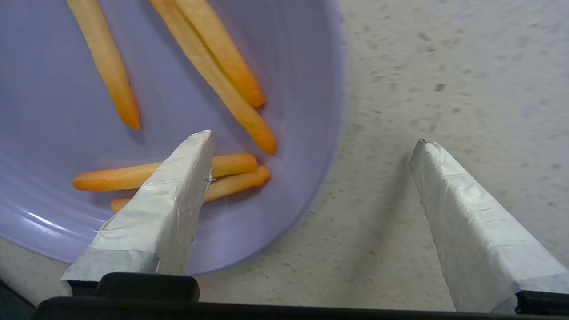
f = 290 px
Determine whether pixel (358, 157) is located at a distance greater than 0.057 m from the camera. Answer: Yes
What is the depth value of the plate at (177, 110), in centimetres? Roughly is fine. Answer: 14 cm
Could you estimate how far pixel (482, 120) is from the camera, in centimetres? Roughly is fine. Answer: 13 cm
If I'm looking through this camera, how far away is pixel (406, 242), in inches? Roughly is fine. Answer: 6 in
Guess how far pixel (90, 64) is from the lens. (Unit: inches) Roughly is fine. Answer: 5 in
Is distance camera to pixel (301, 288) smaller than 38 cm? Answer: Yes
